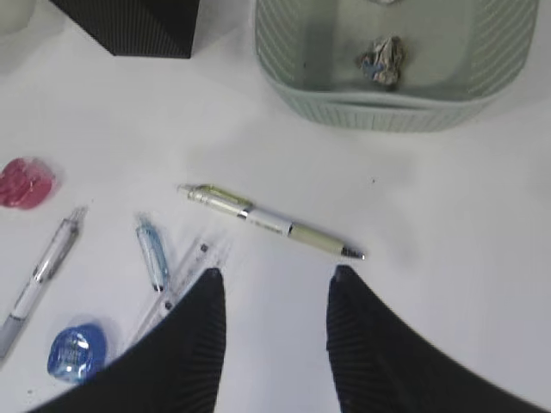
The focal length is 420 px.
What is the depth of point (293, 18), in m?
0.32
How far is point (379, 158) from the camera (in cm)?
30.8
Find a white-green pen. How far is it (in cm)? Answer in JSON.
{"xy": [271, 222], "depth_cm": 30.4}
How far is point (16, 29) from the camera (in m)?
0.39
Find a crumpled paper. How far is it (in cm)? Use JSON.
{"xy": [383, 60], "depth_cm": 30.8}
